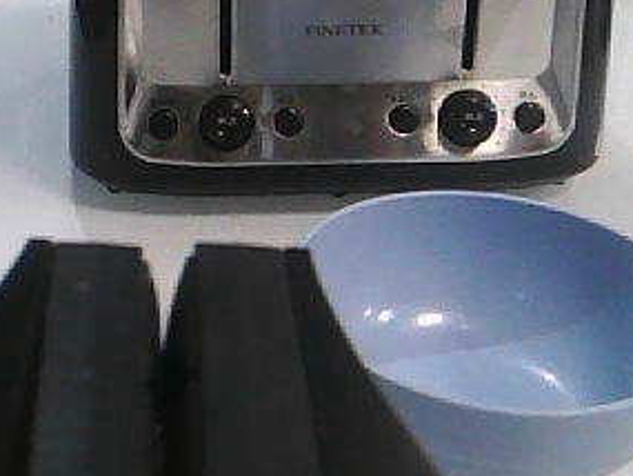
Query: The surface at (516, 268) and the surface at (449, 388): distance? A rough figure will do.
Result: 2in
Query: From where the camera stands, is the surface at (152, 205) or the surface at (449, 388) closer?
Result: the surface at (449, 388)
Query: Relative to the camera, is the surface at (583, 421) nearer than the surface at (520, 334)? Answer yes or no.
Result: yes
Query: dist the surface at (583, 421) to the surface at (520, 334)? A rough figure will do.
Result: 4in
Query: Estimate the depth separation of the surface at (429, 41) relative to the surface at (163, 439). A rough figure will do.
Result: 17in
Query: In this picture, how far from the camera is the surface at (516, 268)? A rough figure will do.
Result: 17in
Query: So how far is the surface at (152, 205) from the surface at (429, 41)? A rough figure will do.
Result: 6in
